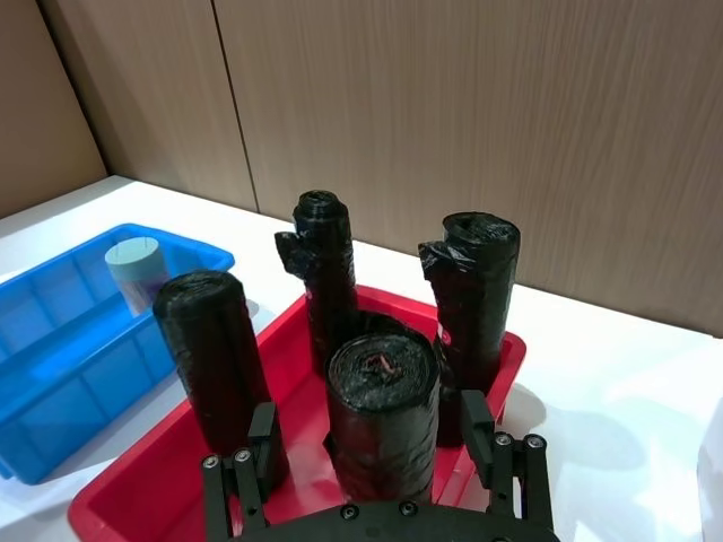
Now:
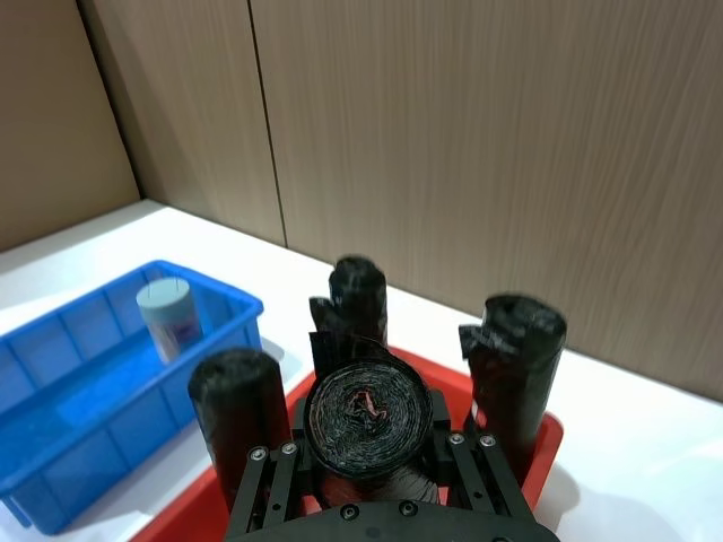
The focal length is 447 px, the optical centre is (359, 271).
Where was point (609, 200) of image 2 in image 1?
[566, 133]
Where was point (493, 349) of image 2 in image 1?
[451, 263]
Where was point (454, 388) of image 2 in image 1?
[422, 318]
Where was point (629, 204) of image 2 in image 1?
[585, 136]
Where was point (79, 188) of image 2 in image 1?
[42, 165]
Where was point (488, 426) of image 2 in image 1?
[452, 343]
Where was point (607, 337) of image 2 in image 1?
[571, 272]
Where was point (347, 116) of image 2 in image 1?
[309, 70]
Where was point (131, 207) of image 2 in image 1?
[98, 183]
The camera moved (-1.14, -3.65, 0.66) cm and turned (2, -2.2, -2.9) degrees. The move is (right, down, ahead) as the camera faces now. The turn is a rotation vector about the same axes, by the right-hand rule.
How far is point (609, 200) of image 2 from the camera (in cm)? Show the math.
Same point in image 1: (566, 133)
Lens distortion: small
Without the rotation = (566, 133) rotated by (-2, 2.2, 2.9) degrees = (592, 159)
Parallax in y = 159 - 200 = -41 px
Pixels from centre = 159 - 271 = -112 px
Depth = (focal length * move down - pixels from centre * move ahead) / parallax = (447 * (-3.65) - (-112) * 0.66) / (-41) = (-1631.55 - (-73.92)) / (-41) = -1557.63 / (-41) = 38.0 cm
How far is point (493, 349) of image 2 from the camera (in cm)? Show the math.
Same point in image 1: (451, 263)
Lens distortion: small
Without the rotation = (451, 263) rotated by (-2, 2.2, 2.9) degrees = (469, 284)
Parallax in y = 284 - 349 = -65 px
Pixels from centre = 284 - 271 = 13 px
Depth = (focal length * move down - pixels from centre * move ahead) / parallax = (447 * (-3.65) - 13 * 0.66) / (-65) = (-1631.55 - 8.58) / (-65) = -1640.13 / (-65) = 25.2 cm
